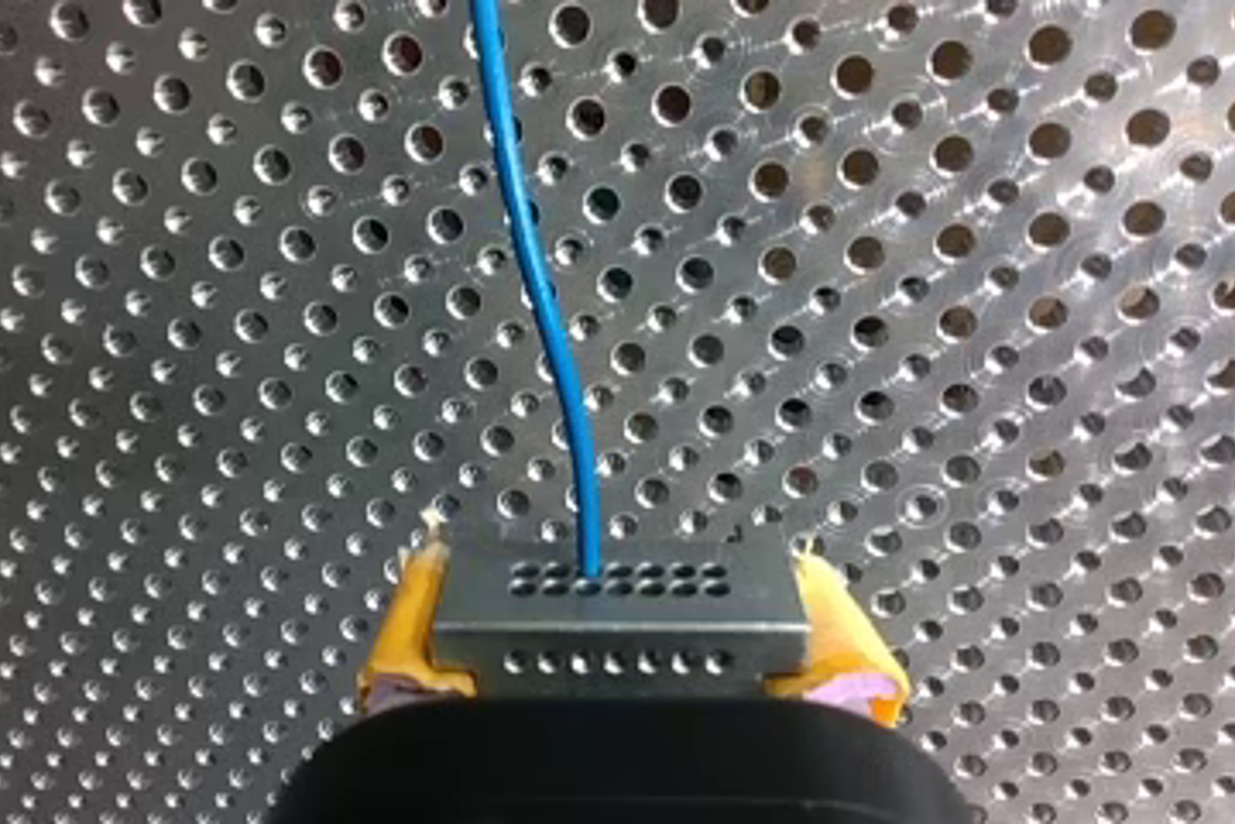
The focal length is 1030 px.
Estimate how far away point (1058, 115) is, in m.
0.22
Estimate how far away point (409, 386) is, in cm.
28.1
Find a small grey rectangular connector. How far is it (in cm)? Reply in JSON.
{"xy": [684, 626], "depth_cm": 11.8}
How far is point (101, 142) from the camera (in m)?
0.26
